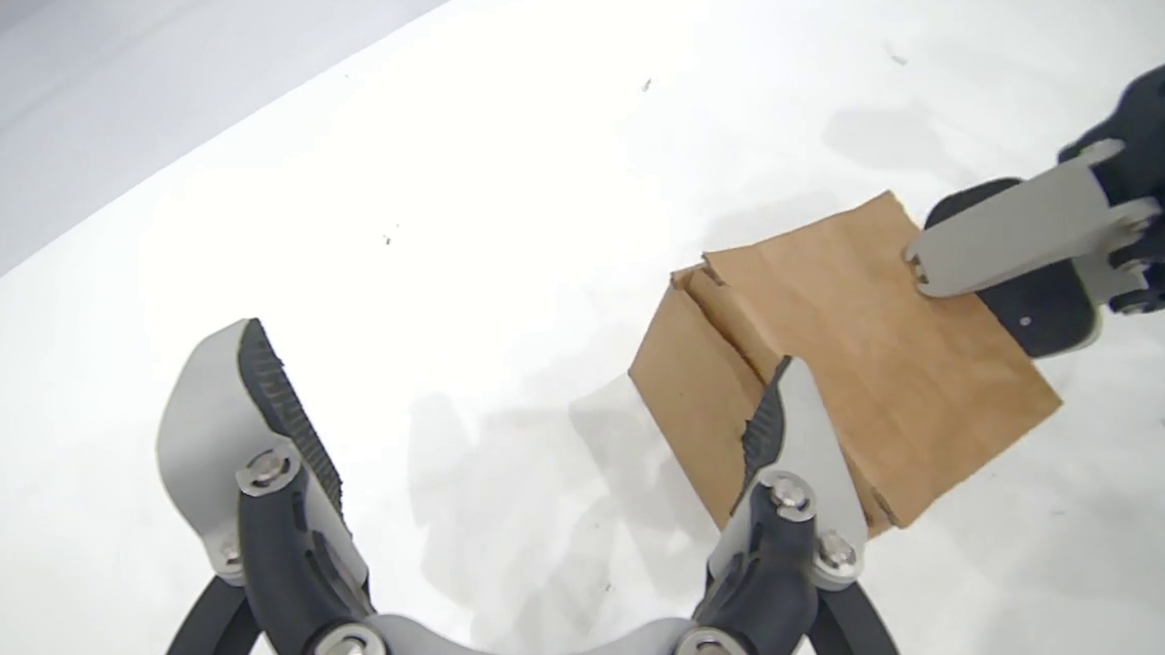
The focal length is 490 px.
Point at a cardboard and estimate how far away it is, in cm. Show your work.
Position in the image: (928, 389)
Edges: (726, 251), (925, 508)
Apparent span = sqrt((925 - 726)^2 + (508 - 251)^2) = 325 px
Actual span ≈ 8.4 cm
Distance from the camera = focal length * actual span / apparent span = 490 * 8.4 / 325 = 12.7 cm
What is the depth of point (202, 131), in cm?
121.1
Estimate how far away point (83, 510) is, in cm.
20.5
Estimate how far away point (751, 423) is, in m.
0.11
